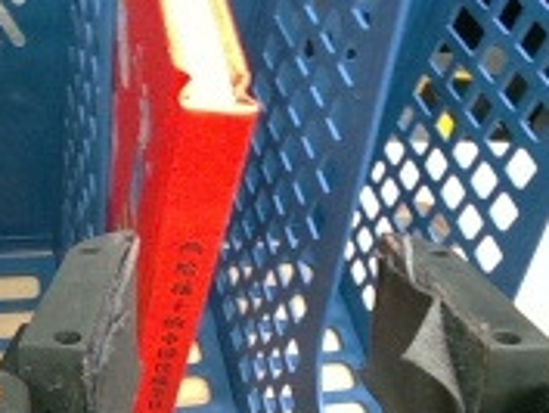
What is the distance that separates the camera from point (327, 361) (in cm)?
37.3

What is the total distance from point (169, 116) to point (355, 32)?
0.424 feet

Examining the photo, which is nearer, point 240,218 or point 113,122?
point 113,122

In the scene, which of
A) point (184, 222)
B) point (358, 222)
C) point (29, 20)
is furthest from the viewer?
point (358, 222)

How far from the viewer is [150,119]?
0.120m

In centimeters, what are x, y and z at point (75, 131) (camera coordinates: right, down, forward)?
(-7.8, -2.9, 26.0)

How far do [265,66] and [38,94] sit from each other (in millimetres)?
101

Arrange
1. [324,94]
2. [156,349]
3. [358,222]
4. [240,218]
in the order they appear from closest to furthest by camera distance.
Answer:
[156,349]
[324,94]
[240,218]
[358,222]

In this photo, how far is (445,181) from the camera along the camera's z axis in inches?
12.47

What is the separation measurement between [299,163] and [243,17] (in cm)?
7.3

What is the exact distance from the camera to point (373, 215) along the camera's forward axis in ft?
1.229

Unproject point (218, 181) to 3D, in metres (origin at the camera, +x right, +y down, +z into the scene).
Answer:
(-0.009, -0.004, 0.106)

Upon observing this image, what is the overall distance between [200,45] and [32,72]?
206mm

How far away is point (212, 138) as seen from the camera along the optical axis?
100 mm

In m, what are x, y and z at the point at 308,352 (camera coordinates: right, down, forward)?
(0.012, 0.056, 0.256)

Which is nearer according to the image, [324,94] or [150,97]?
[150,97]

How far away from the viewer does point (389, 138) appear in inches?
14.00

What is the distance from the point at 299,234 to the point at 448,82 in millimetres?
106

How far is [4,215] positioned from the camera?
0.346 meters

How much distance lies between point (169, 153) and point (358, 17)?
13.2cm

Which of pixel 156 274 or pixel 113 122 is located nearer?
pixel 156 274

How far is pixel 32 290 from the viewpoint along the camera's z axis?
13.87 inches

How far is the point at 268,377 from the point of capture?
0.295 metres
